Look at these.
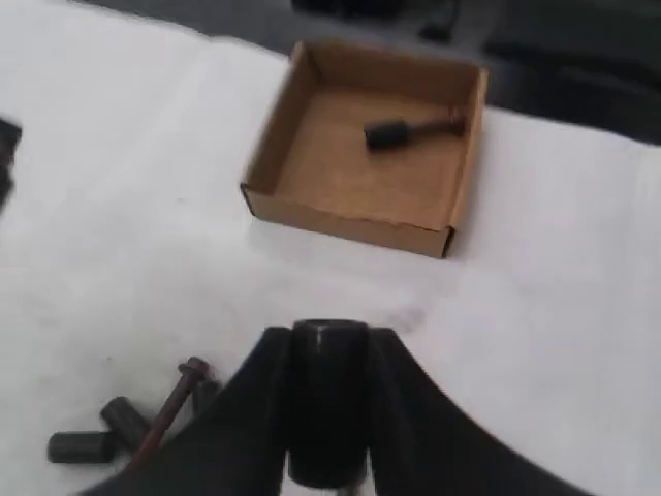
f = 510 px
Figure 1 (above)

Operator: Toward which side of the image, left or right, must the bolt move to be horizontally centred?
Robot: right
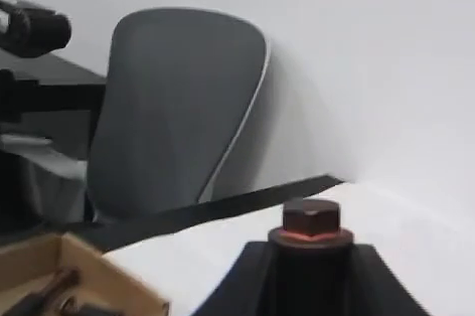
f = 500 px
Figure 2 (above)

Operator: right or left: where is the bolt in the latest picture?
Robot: right
